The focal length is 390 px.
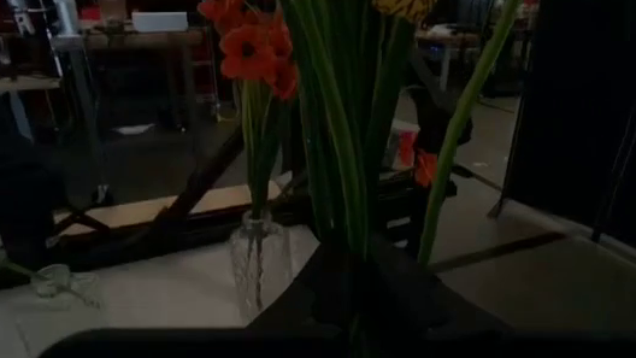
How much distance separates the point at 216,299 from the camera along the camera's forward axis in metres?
0.449

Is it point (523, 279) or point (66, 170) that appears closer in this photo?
point (523, 279)

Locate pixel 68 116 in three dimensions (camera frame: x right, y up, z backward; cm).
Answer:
(-191.0, 47.9, -299.1)

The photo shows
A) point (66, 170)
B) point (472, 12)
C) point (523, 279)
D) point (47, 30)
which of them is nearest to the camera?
point (523, 279)

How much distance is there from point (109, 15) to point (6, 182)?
227.3 cm

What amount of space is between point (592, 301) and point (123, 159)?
3.076m

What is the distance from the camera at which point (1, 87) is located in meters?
2.076

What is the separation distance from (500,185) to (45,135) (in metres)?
3.352

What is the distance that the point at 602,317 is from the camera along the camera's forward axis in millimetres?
1501

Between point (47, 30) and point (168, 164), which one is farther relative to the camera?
point (168, 164)

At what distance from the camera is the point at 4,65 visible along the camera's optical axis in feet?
7.328

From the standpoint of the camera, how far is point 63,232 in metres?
0.520

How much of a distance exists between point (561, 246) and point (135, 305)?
211.4 cm

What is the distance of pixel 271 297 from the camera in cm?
42.2

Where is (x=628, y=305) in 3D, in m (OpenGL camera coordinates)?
(1.279, -0.521, -1.561)

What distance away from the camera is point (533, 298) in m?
1.607

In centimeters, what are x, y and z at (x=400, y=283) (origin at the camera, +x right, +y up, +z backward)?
(1.6, -2.0, -7.3)

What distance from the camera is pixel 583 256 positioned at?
1879 mm

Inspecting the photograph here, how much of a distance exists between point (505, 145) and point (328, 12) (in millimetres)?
3630

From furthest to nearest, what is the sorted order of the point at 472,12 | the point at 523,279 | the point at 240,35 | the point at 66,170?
1. the point at 472,12
2. the point at 66,170
3. the point at 523,279
4. the point at 240,35

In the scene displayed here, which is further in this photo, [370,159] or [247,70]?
[247,70]

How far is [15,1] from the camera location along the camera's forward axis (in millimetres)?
1962

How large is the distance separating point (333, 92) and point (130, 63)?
2894mm
